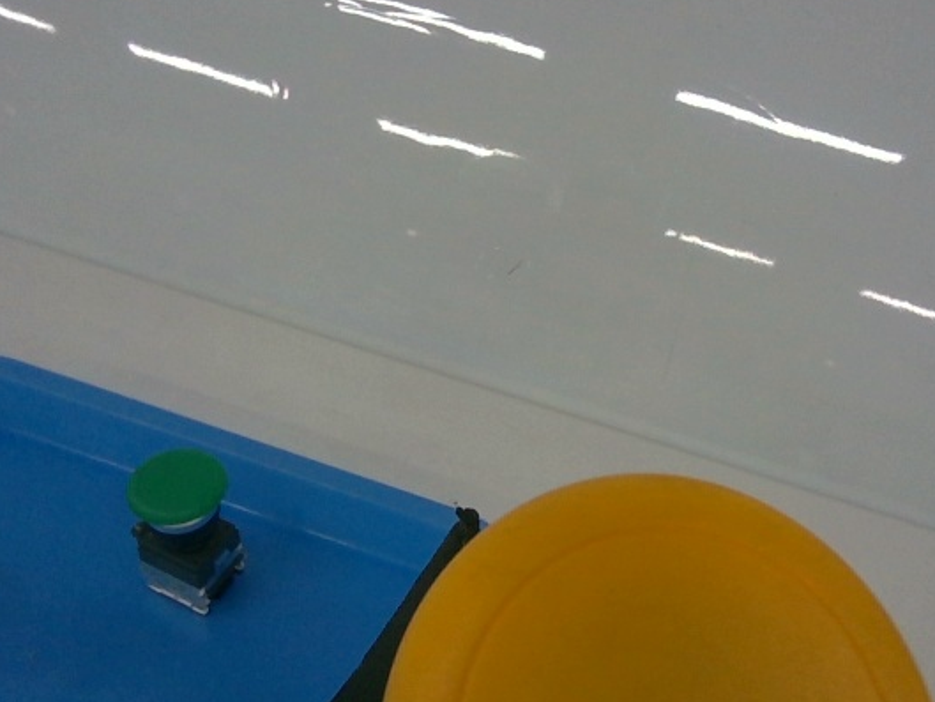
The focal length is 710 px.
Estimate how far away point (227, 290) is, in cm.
51.0
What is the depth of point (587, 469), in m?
0.45
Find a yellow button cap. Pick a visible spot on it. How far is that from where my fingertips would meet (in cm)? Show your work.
Where the fingertips would meet: pixel (574, 546), depth ≈ 10.1 cm
Yellow button cap: pixel (661, 655), depth ≈ 6.4 cm
Forward = object depth - fingertip depth = 6.4 - 10.1 = -3.7 cm
Right of the fingertips ≈ 0.5 cm
Down from the fingertips ≈ 0.1 cm
Straight-line distance = √(forward² + right² + down²) = √((-3.7)² + 0.5² + 0.1²) = 3.7 cm
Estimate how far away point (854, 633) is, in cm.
6.7
